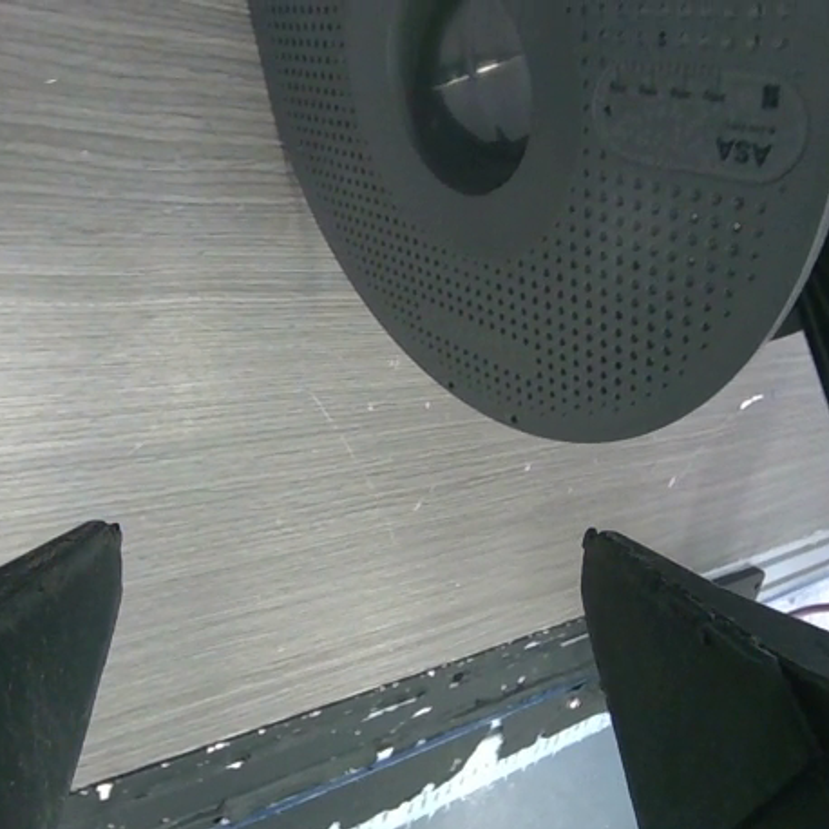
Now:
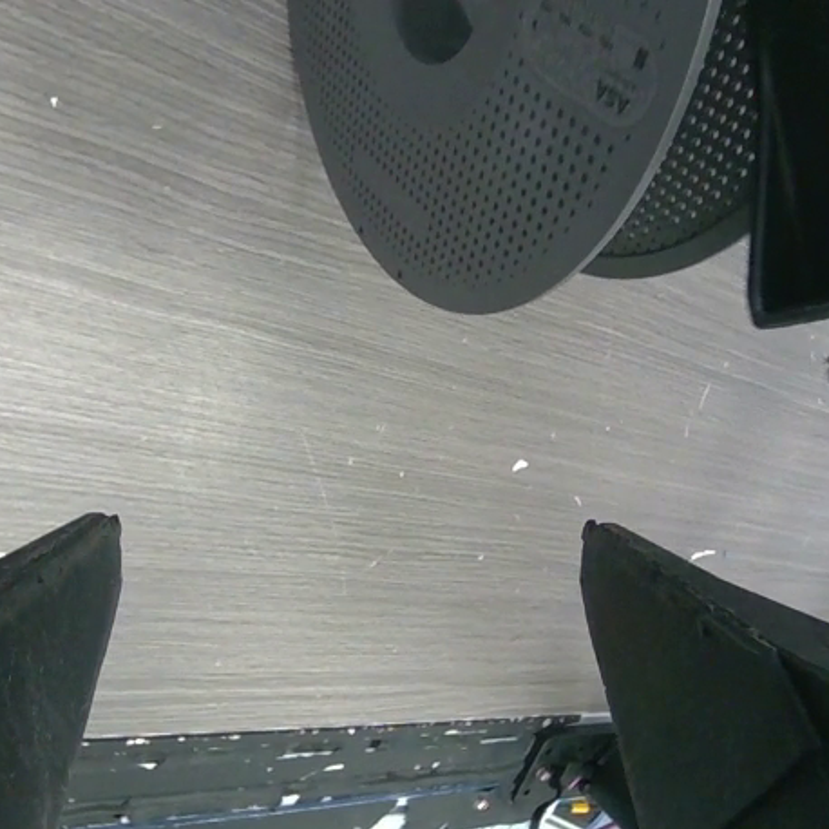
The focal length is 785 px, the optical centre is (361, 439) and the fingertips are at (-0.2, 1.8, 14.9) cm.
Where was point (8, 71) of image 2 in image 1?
out of view
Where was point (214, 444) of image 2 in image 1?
[218, 430]
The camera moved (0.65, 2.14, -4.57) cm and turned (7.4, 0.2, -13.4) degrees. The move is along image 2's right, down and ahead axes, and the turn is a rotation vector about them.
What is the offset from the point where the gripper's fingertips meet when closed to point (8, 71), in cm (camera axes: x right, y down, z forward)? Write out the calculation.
Same point in image 1: out of view, so can't triangulate
Estimated depth ~ 26.4 cm
Right of the camera ~ -12.0 cm
Down from the camera ~ -12.5 cm
Offset = (right, down, depth) - fingertips = (-12.0, -12.5, 26.4) - (-0.2, 1.8, 14.9) = (-11.8, -14.3, 11.5) cm
Between the fingers? no
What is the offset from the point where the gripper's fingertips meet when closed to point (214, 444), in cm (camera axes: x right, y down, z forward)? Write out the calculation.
Same point in image 1: (218, 430)
Lens distortion: small
Without the rotation = (218, 430) rotated by (-7.4, -0.2, 13.4) degrees = (209, 497)
Disparity in y = 497 - 444 = 53 px
Pixels from centre = 497 - 439 = 58 px
Depth = (focal length * move down - pixels from centre * move ahead) / disparity = (785 * 2.14 - 58 * (-4.57)) / 53 = (1679.9 - (-265.06)) / 53 = 1944.96 / 53 = 36.7 cm
Right of the camera = (x - centre x) * depth / focal length = (214 - 361) * 36.7 / 785 = -6.9 cm
Down from the camera = (y - centre y) * depth / focal length = (444 - 439) * 36.7 / 785 = 0.2 cm
Offset = (right, down, depth) - fingertips = (-6.9, 0.2, 36.7) - (-0.2, 1.8, 14.9) = (-6.7, -1.6, 21.8) cm
Between the fingers? no
